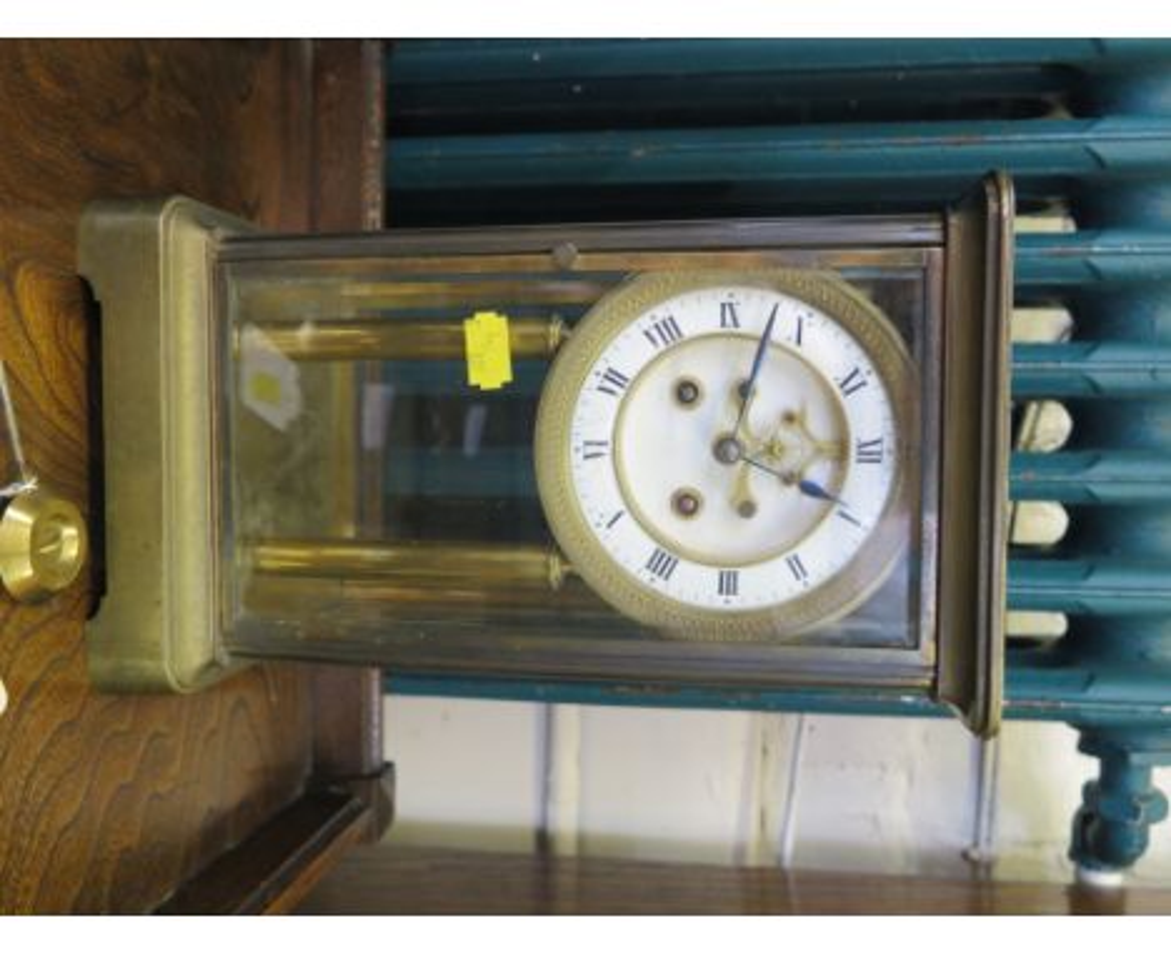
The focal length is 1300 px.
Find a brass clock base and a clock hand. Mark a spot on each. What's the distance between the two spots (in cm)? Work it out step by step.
Brass clock base: pixel (158, 444), depth ~ 46.0 cm
Clock hand: pixel (756, 369), depth ~ 44.0 cm
Difference in the image plane ~ 21.0 cm
Depth difference = 46.0 - 44.0 = 2.0 cm
Distance = sqrt(difference in the image plane**2 + depth difference**2) = sqrt(21.0**2 + 2.0**2) = 21.1 cm
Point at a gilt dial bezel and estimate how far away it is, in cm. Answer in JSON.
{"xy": [589, 539], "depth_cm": 44.9}
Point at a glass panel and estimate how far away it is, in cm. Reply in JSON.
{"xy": [629, 444], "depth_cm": 44.7}
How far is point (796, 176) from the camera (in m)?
0.581
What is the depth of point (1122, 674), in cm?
56.9
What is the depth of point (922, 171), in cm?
57.3
